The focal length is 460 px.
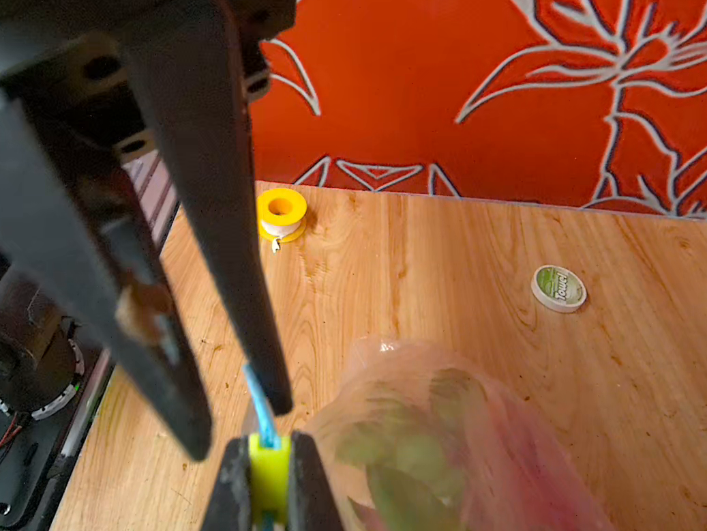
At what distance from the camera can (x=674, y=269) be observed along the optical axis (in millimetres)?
541

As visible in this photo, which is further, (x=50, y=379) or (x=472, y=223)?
(x=472, y=223)

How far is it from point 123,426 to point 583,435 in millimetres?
371

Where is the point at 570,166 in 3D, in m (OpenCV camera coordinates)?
(0.256, -0.117, 0.602)

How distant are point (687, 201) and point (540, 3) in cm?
33.2

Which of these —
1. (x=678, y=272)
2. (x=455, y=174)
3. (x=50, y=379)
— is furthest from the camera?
(x=455, y=174)

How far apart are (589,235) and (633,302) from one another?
0.081 metres

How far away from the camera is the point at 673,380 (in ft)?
1.519

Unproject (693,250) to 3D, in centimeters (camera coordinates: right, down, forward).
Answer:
(35.2, -2.1, 56.2)

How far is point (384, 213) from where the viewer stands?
54.7 cm

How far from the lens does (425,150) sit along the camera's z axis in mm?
586

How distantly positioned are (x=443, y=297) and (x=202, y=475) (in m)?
0.269

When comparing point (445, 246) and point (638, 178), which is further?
point (638, 178)

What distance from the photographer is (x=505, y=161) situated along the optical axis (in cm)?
59.7

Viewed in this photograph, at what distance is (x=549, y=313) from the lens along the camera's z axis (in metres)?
0.490

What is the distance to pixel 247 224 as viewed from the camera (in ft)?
0.319

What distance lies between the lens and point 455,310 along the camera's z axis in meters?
0.479

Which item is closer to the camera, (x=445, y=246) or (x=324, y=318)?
(x=324, y=318)

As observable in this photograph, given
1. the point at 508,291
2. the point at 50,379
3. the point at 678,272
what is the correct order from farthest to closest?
the point at 678,272 > the point at 508,291 > the point at 50,379

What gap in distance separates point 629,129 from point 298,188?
37.8 centimetres

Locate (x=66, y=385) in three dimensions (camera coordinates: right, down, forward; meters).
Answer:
(-0.239, 0.094, 0.359)

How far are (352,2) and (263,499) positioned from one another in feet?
1.514

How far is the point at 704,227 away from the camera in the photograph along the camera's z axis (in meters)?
0.583
